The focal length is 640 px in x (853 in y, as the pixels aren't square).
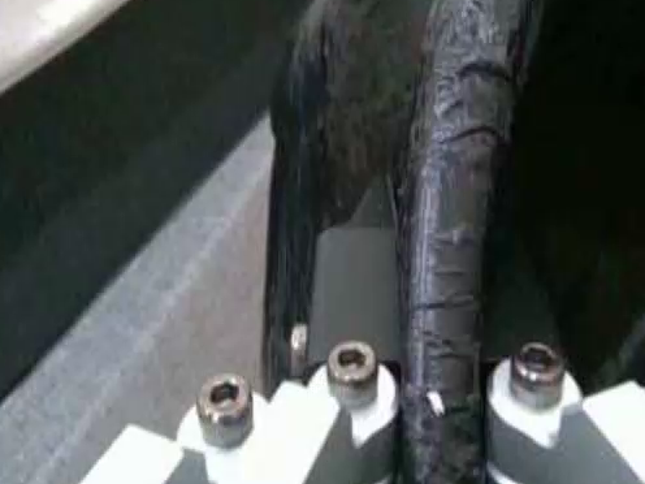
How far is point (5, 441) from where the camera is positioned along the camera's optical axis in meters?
0.305

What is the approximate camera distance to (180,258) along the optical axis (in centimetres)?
37.5

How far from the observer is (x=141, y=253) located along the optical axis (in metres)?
0.366

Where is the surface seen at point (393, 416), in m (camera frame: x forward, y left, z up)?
(0.095, -0.010, -0.019)

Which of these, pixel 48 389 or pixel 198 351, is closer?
pixel 48 389

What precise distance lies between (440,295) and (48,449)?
266 millimetres

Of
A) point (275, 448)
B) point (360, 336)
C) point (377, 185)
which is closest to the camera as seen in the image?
point (275, 448)

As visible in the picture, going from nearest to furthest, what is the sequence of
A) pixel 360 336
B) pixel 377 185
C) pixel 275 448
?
pixel 275 448 → pixel 360 336 → pixel 377 185

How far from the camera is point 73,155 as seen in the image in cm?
31.5

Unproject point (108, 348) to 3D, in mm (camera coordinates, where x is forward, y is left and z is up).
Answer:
(338, 111, -41)

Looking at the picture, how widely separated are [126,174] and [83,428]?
0.328 ft

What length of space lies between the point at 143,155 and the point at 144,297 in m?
0.058

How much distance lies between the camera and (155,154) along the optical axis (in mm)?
361

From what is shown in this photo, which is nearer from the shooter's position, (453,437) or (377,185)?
(453,437)

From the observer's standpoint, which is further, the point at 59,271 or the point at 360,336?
the point at 59,271

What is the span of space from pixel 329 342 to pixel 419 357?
0.017 meters

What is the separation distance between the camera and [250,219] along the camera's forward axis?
1.361ft

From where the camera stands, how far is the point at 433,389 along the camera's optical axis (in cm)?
9.2

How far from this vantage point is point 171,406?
36.3 cm

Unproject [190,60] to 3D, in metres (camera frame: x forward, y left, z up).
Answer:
(0.366, 0.075, 0.078)

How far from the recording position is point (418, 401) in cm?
9.3

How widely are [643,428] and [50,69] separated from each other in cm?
28.2

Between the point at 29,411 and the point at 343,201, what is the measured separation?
228 mm
